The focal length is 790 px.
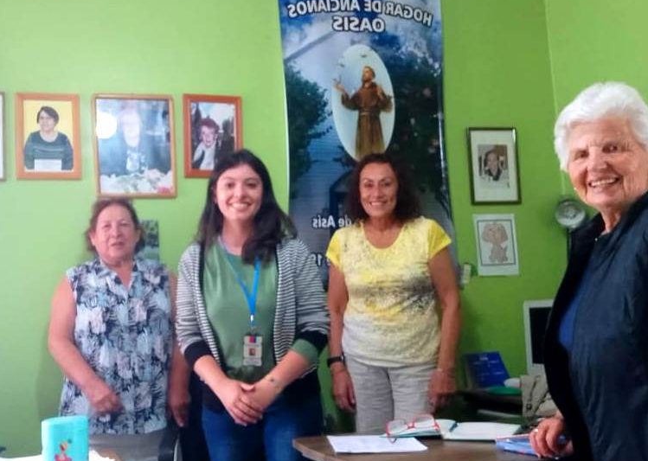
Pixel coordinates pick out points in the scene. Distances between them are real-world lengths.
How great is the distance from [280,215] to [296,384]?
0.56 metres

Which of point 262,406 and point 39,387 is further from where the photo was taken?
point 39,387

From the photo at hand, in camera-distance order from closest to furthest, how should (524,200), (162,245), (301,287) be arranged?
(301,287), (162,245), (524,200)

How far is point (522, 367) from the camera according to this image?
3.62 m

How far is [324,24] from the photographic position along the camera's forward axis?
11.2ft

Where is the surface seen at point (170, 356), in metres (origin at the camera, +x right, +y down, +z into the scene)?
(-0.54, 0.45, 2.78)

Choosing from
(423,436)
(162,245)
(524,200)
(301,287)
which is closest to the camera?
(423,436)

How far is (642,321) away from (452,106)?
2.25m

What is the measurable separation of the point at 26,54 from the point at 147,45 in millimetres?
461

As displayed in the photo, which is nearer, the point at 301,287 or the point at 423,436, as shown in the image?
the point at 423,436

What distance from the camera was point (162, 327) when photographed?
275 centimetres

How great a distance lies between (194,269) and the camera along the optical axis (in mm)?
2562

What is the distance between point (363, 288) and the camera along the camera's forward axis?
2.92 metres

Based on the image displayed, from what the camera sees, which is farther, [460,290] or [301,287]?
[460,290]

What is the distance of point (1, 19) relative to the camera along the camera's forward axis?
9.79 feet

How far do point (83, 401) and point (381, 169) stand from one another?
1.36 m

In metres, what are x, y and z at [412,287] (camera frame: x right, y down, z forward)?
(0.32, 0.21, 2.90)

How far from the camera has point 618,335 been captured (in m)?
1.52

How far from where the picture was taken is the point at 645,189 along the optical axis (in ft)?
5.52

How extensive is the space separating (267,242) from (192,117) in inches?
33.5

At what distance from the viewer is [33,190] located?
2970 millimetres

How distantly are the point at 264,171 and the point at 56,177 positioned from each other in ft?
2.87

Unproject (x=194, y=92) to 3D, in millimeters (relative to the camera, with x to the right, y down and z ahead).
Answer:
(-528, -559, 3205)
